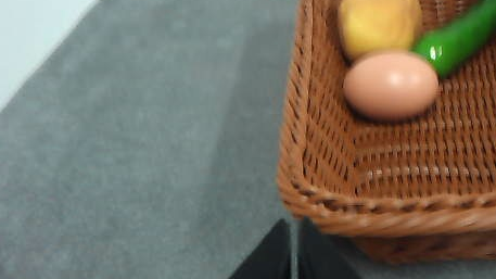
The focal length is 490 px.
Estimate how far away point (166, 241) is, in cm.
28.3
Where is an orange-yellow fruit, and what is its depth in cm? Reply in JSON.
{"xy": [379, 14], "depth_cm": 34.2}
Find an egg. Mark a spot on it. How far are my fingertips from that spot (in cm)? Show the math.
Where the fingertips would meet: at (298, 233), depth ≈ 12.3 cm
Egg: at (391, 85), depth ≈ 30.1 cm
Ahead = object depth - fingertip depth = 30.1 - 12.3 = 17.8 cm
Right of the fingertips ≈ 5.8 cm
Down from the fingertips ≈ -4.8 cm
Total distance = sqrt(ahead^2 + right^2 + down^2) = sqrt(17.8^2 + 5.8^2 + (-4.8)^2) = 19.3 cm
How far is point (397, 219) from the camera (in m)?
0.192
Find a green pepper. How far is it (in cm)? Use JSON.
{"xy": [477, 22], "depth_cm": 35.6}
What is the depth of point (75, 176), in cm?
34.6
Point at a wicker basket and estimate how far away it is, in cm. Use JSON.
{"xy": [460, 180], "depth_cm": 27.5}
